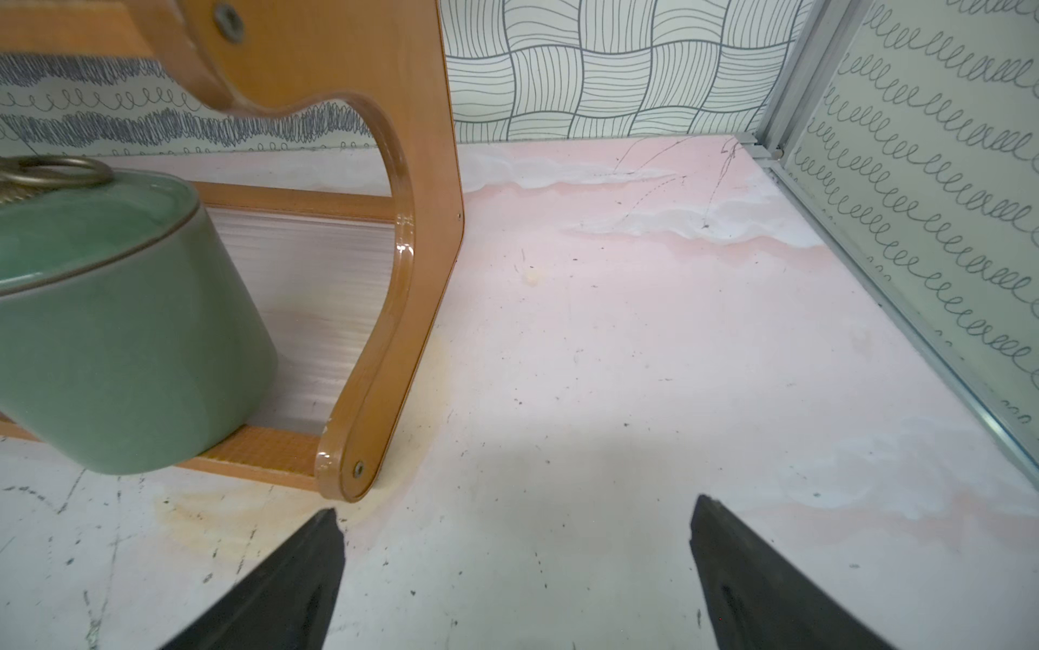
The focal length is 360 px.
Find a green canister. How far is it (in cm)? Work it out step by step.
Pixel: (138, 359)
Opposite edges: (138, 172), (138, 472)
Size in pixels = 472 - 172 = 300 px
Physical size: about 10.4 cm
Depth = focal length * physical size / size in pixels = 360 * 10.4 / 300 = 12.5 cm
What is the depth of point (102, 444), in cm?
12.9
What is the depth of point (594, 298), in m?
0.237
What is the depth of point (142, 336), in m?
0.116
